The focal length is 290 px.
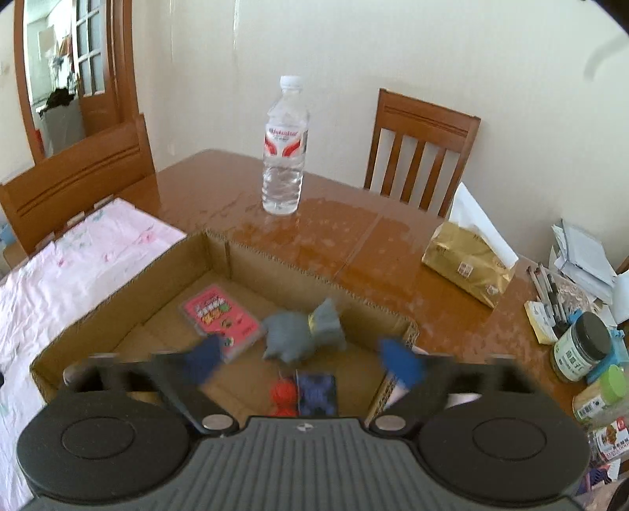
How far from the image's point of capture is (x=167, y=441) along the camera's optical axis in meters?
0.047

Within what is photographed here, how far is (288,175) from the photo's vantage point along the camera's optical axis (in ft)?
1.383

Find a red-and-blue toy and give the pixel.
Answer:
(303,393)

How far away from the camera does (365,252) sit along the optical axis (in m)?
0.416

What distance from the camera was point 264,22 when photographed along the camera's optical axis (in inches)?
36.60

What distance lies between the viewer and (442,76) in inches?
31.15

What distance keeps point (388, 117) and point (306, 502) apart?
1115mm

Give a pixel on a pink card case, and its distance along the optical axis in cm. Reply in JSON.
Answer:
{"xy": [220, 318], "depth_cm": 28.5}

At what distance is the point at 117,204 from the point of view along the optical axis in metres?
0.467

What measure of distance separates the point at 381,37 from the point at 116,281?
1.122 m

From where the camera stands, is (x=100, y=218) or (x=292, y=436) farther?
(x=100, y=218)

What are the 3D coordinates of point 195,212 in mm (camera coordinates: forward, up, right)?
(465, 98, -184)

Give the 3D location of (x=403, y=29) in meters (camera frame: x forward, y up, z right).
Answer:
(0.740, 0.864, 0.353)

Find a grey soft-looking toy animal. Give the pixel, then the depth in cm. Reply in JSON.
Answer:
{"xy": [303, 334], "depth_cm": 24.9}

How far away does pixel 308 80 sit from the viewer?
103.9 centimetres

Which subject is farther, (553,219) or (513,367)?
(553,219)

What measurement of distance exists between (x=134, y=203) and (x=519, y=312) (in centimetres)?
68.6

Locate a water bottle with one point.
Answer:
(284, 149)

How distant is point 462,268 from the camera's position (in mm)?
355

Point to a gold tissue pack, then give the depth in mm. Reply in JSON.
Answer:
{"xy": [468, 260], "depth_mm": 346}

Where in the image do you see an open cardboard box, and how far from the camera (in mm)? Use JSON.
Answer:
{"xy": [118, 295], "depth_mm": 239}
